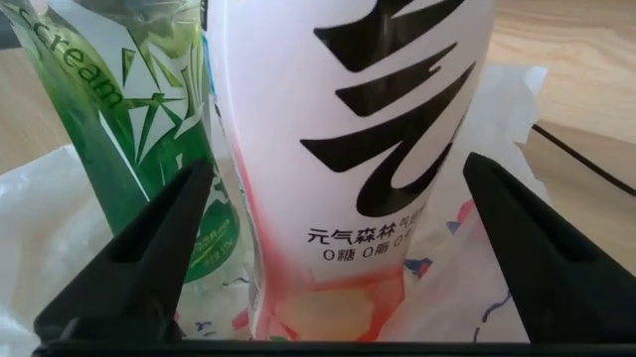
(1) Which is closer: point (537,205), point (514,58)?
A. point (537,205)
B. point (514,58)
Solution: A. point (537,205)
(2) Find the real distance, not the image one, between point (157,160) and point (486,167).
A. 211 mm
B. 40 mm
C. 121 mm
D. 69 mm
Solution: C. 121 mm
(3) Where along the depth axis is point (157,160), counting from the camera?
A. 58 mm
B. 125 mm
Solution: B. 125 mm
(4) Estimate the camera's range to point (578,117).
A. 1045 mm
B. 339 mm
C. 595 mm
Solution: B. 339 mm
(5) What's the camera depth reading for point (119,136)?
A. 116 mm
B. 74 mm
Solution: A. 116 mm
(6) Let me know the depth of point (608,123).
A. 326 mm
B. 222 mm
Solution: A. 326 mm
